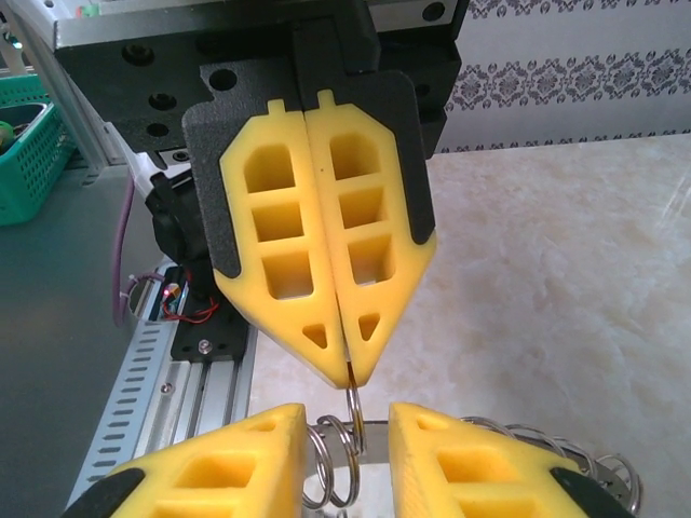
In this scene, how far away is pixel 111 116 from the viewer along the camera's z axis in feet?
0.36

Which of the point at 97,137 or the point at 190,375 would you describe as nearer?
the point at 190,375

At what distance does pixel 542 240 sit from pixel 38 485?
1.769ft

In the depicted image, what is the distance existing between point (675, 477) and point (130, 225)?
62.9 centimetres

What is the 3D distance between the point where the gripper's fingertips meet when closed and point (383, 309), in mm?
26

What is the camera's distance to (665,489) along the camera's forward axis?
300 mm

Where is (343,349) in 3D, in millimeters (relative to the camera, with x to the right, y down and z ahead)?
(0, 19, 95)

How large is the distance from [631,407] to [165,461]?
1.285 feet

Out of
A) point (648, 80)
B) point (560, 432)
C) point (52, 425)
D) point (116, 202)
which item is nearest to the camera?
point (560, 432)

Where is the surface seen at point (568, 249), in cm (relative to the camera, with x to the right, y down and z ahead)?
(25.4, -1.6, 48.2)

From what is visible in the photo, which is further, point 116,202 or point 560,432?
point 116,202

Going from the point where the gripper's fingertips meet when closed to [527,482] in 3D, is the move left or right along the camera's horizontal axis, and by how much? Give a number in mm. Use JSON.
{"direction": "right", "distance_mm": 25}

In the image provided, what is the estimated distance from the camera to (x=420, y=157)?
9.6 centimetres

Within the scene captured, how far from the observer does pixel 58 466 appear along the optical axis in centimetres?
34.0

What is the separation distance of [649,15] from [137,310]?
784mm

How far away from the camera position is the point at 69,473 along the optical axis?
13.19 inches

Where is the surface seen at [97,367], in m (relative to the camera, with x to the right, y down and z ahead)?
(-0.239, 0.100, 0.406)

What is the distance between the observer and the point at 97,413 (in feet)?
1.22

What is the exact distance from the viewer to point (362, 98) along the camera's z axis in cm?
9.4

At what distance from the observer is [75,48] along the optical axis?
3.52 inches

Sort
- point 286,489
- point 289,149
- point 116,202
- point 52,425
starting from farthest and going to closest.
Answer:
point 116,202 > point 52,425 > point 289,149 > point 286,489

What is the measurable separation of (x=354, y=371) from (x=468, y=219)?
0.47 m

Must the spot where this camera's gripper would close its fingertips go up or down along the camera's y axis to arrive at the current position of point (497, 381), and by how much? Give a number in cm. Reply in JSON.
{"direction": "down", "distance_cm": 6.8}

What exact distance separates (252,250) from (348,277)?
0.02m

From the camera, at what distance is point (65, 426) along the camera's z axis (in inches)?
14.33

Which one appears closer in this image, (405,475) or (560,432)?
(405,475)

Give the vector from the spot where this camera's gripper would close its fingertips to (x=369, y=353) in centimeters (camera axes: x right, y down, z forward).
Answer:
(0.5, -1.5, 0.2)
